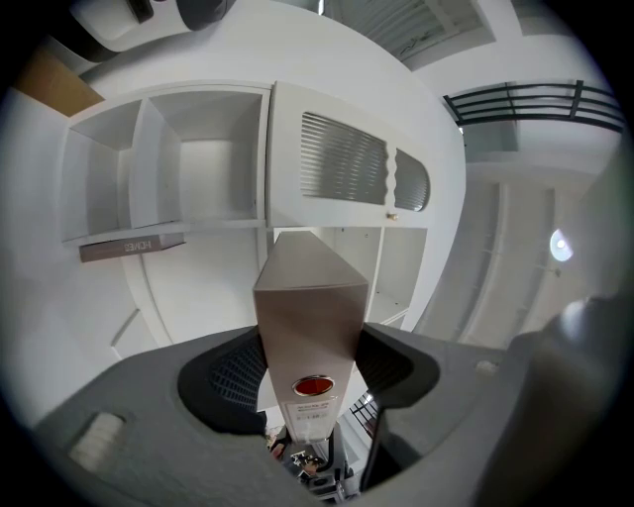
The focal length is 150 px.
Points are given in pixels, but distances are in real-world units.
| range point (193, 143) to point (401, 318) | 1.134 m. |
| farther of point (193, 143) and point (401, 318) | Point (401, 318). |
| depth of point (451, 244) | 1.433 m. |
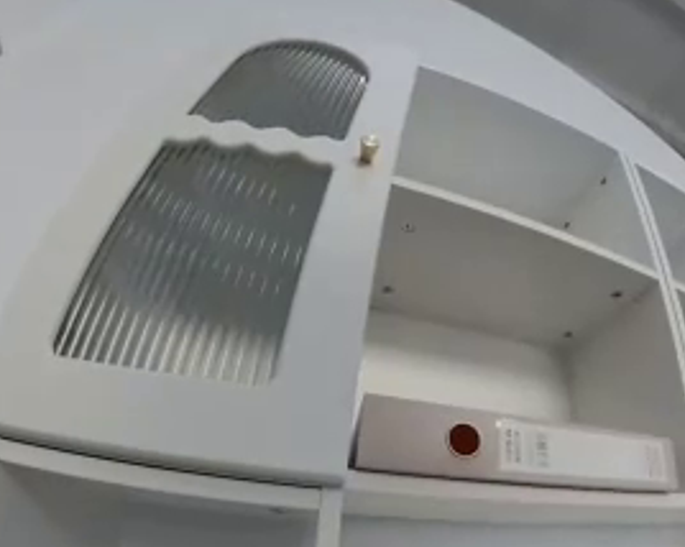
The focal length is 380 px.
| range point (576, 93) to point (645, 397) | 1.451 m. |
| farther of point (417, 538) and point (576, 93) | Point (576, 93). |
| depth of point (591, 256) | 0.446 m. |
